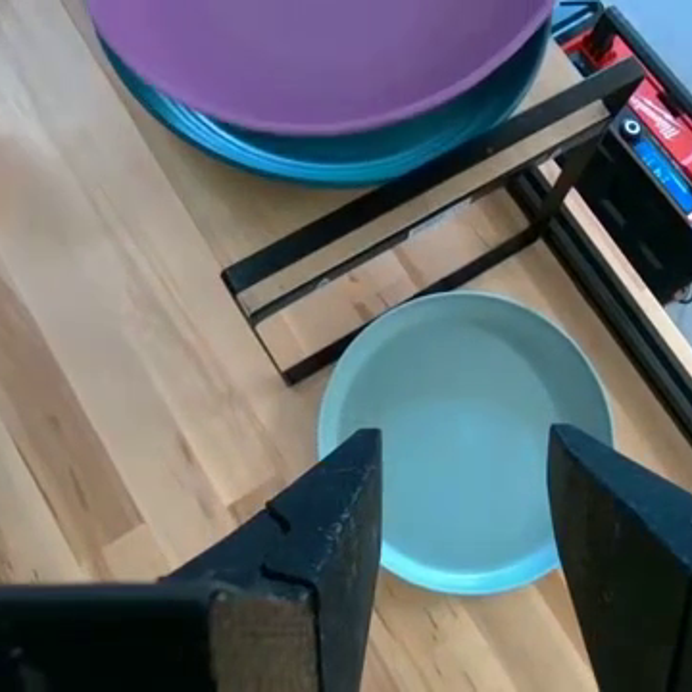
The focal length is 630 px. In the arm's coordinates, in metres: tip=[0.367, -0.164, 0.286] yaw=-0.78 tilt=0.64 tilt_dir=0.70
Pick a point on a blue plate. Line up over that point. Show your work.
Blue plate: at (460, 375)
Spot straight below the gripper: (394, 507)
Gap right in the picture ≈ 0.043 m
Gap up in the picture ≈ 0.085 m
Picture right, in the arm's axes = (cos(yaw), sin(yaw)) = (cos(-0.78), sin(-0.78)) = (0.711, -0.703)
Picture up, in the arm's axes = (-sin(yaw), cos(yaw)) = (0.703, 0.711)
Move = gap right × picture right + gap up × picture up = 0.043 × (0.711, -0.703) + 0.085 × (0.703, 0.711) = (0.090, 0.030) m
Target = tip + move = (0.367, -0.164) + (0.090, 0.030) = (0.457, -0.134) m
Distance to move = √(0.090² + 0.030²) = 0.095 m
Lined up before moving (within 0.02 m)? 0.095 ≥ 0.02, so no
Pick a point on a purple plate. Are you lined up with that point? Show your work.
Purple plate: at (314, 66)
Spot straight below the gripper: (394, 507)
Gap right in the picture ≈ -0.046 m
Gap up in the picture ≈ 0.192 m
Picture right, in the arm's axes = (cos(yaw), sin(yaw)) = (cos(-0.78), sin(-0.78)) = (0.711, -0.703)
Picture up, in the arm's axes = (-sin(yaw), cos(yaw)) = (0.703, 0.711)
Move = gap right × picture right + gap up × picture up = -0.046 × (0.711, -0.703) + 0.192 × (0.703, 0.711) = (0.102, 0.169) m
Target = tip + move = (0.367, -0.164) + (0.102, 0.169) = (0.469, 0.005) m
Distance to move = √(0.102² + 0.169²) = 0.197 m
Lined up (within 0.02 m)? 0.197 ≥ 0.02, so no
